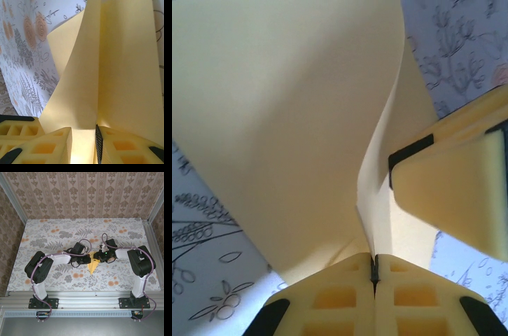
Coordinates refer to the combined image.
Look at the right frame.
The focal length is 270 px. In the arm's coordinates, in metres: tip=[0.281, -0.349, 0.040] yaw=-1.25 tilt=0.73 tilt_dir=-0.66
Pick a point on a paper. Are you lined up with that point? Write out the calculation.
Paper: pixel (282, 119)
Where the gripper would land, going straight down: (337, 247)
Error right in the image ≈ -0.022 m
Error up in the image ≈ 0.052 m
Image right, in the arm's axes = (cos(yaw), sin(yaw)) = (cos(-1.25), sin(-1.25)) = (0.315, -0.949)
Image up, in the arm's axes = (-sin(yaw), cos(yaw)) = (0.949, 0.315)
Move = error right × image right + error up × image up = -0.022 × (0.315, -0.949) + 0.052 × (0.949, 0.315) = (0.042, 0.037) m
Target = tip + move = (0.281, -0.349) + (0.042, 0.037) = (0.323, -0.312) m
Length of the move = √(0.042² + 0.037²) = 0.056 m
Lined up (within 0.02 m)? 0.056 ≥ 0.02, so no
